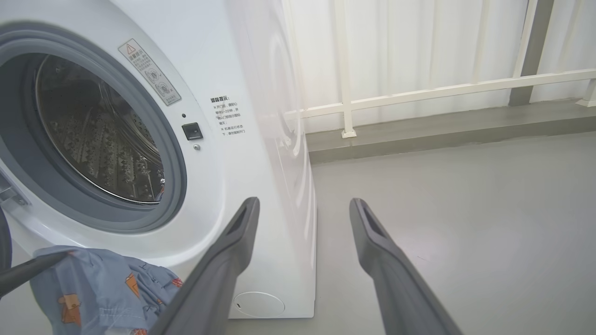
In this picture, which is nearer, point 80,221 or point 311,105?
point 80,221

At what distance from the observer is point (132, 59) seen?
26.6 cm

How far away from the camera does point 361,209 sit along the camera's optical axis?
0.10 meters

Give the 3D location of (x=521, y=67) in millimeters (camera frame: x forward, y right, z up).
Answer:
(1011, 1028, 543)

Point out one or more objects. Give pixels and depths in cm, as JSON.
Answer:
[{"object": "white railing", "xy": [419, 93], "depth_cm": 110.5}]

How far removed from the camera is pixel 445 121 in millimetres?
1150

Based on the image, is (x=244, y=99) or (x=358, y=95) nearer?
(x=244, y=99)

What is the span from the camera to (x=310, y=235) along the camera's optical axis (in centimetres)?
59.1

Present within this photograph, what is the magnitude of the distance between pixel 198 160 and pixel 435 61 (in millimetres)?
1180

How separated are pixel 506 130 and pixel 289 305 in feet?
3.92

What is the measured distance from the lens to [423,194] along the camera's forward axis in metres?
0.81

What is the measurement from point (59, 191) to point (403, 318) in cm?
60.0

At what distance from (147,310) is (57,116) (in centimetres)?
50.6

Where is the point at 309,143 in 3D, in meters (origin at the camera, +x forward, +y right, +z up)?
(1.224, 0.055, 0.222)

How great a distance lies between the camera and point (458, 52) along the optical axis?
1022 millimetres

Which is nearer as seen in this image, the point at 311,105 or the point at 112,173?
the point at 112,173

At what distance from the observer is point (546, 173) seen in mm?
770

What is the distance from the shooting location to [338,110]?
3.865 ft
